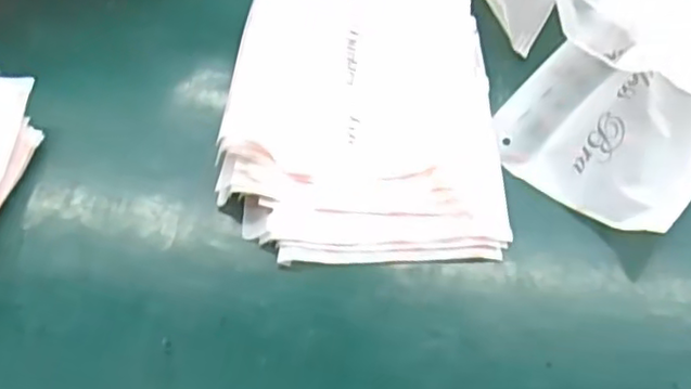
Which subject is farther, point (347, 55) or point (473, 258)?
point (347, 55)

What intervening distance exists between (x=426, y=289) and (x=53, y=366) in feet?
0.753

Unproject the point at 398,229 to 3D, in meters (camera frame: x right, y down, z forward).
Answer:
(0.035, 0.023, 0.467)

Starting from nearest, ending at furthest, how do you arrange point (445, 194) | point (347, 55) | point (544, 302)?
point (544, 302) < point (445, 194) < point (347, 55)

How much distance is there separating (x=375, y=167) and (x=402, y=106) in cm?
6.2

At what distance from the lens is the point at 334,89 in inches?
21.12

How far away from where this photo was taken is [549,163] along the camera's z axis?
0.496 metres

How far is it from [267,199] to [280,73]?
0.377 feet

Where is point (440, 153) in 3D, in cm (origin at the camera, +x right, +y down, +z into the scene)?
(6.7, -2.9, 49.6)

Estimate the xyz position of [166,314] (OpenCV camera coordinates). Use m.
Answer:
(-0.112, 0.075, 0.441)

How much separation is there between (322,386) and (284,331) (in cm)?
4.3

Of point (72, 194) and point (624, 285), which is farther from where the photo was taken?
point (72, 194)

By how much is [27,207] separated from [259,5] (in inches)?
9.19

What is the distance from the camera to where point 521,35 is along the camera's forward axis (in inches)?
22.20

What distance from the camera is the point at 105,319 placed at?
1.441ft

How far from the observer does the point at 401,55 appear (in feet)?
1.826

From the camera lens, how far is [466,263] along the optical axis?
453 mm

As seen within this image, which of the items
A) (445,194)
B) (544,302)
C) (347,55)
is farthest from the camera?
(347,55)

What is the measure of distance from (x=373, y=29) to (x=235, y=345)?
0.920 ft

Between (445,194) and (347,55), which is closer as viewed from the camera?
(445,194)

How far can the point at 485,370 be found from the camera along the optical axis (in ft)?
1.336

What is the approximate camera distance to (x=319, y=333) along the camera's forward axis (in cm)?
42.1

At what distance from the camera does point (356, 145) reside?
50.5 cm
